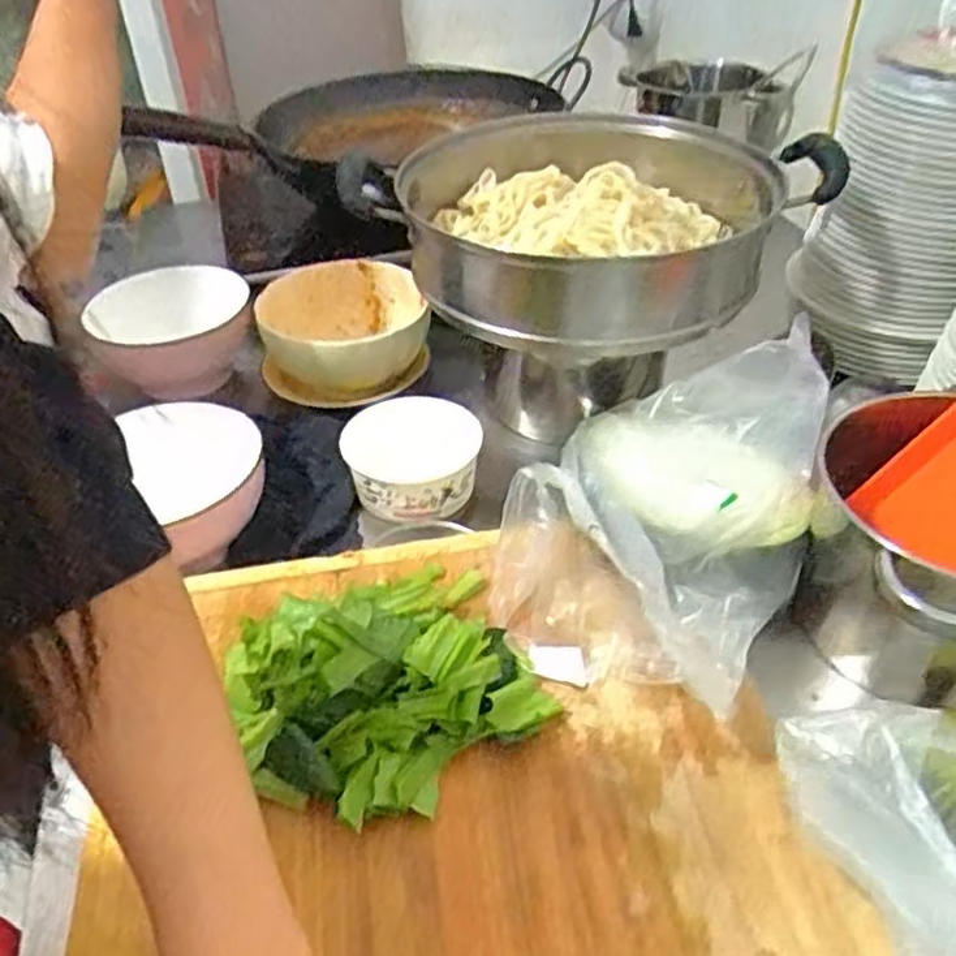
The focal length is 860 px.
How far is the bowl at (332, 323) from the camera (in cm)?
79.7
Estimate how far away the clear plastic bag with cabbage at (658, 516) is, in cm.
55.5
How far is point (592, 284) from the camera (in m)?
0.658
